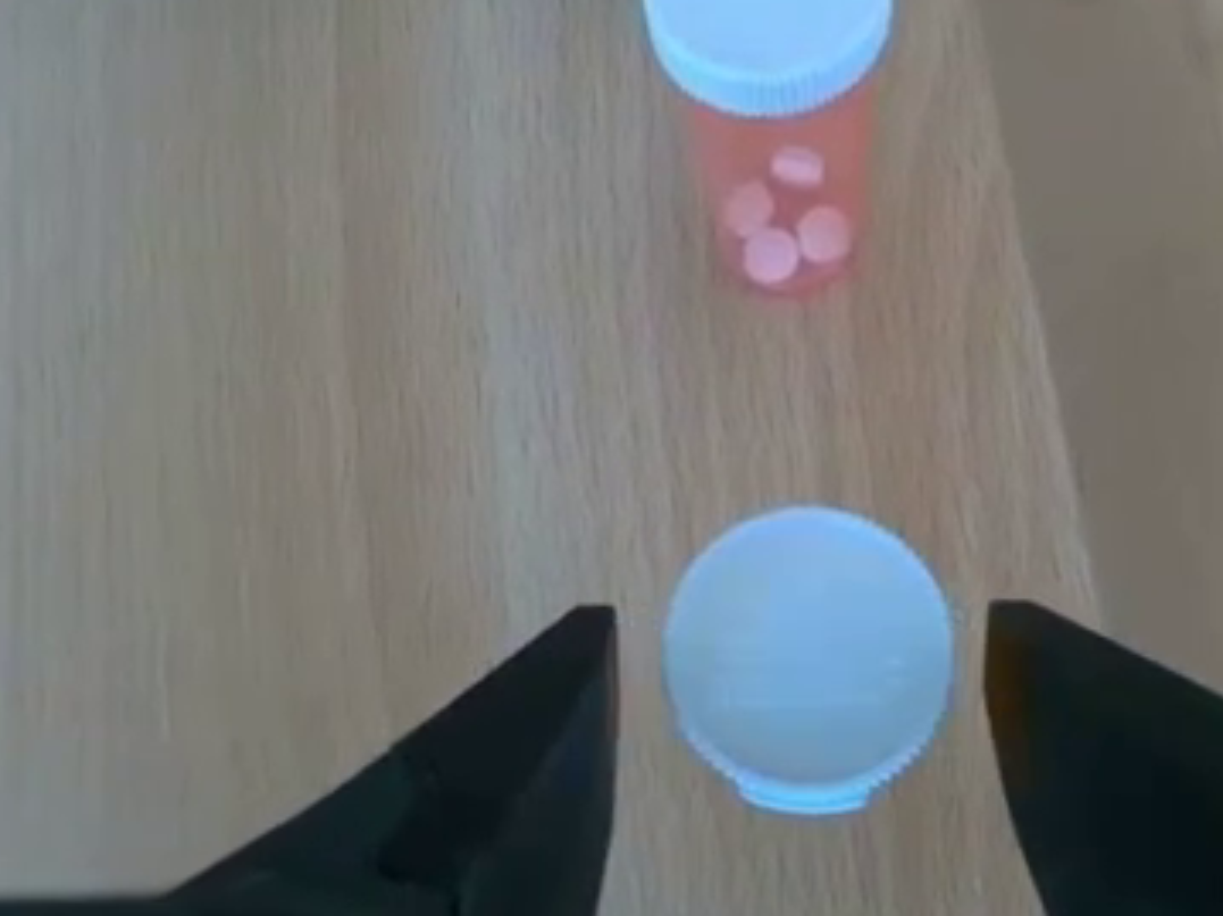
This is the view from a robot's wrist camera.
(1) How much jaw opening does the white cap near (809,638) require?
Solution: 2.6 cm
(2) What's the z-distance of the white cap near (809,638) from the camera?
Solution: 9.9 cm
